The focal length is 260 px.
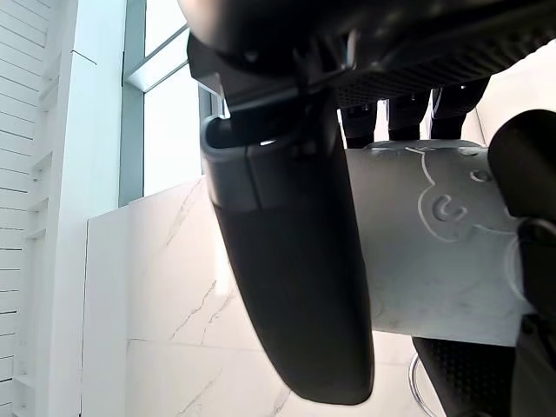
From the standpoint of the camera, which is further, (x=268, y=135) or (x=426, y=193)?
(x=426, y=193)

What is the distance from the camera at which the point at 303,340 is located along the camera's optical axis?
2.68 inches

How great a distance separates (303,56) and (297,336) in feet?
0.210

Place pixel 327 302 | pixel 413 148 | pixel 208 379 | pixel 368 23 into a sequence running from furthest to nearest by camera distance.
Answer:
pixel 208 379 > pixel 413 148 > pixel 327 302 > pixel 368 23

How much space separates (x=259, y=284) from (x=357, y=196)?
1.63 inches

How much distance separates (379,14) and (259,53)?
0.021 metres

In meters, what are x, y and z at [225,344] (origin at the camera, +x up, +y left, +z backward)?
(-0.470, 0.207, -0.928)

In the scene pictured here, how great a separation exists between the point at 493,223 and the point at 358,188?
0.035m

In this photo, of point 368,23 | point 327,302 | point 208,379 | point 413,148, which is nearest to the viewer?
point 368,23

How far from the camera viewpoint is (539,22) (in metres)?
0.043

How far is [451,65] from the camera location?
0.050 m

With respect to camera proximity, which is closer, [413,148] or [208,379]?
[413,148]

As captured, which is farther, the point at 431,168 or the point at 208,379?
the point at 208,379

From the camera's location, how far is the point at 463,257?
0.068 m

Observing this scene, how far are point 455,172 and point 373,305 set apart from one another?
45 millimetres

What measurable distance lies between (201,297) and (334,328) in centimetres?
106.0

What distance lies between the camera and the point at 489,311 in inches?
2.72

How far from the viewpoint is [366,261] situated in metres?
0.077

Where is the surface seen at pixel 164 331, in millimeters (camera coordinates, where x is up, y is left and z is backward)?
(-514, 511, -1123)

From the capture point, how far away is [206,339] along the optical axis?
3.224 feet

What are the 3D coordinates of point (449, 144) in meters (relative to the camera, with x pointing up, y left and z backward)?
(0.023, -0.056, -0.089)

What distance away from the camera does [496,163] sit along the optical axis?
6.5 cm

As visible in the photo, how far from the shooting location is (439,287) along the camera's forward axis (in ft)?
0.235
